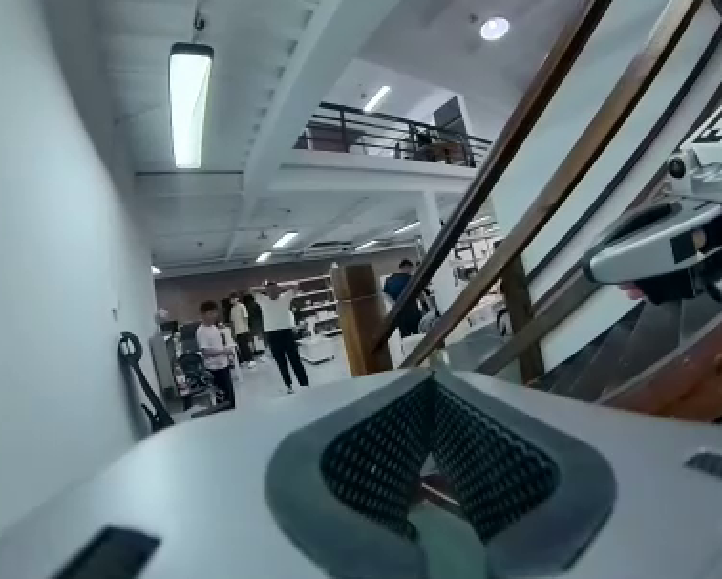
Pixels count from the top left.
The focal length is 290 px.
<question>For this image, determine the depth of pixel (285, 69).</question>
<answer>1.51 m</answer>
<question>How far from the camera would you say pixel (573, 79) is?</question>
<answer>1.25 m</answer>
<question>depth from camera for pixel (316, 230)</question>
<answer>5.68 m</answer>
<question>Is distance camera to pixel (323, 44) smaller than 2 m?</question>
<answer>yes</answer>
<question>At what distance from the camera does pixel (356, 371) appear?</question>
<answer>1.43 m</answer>
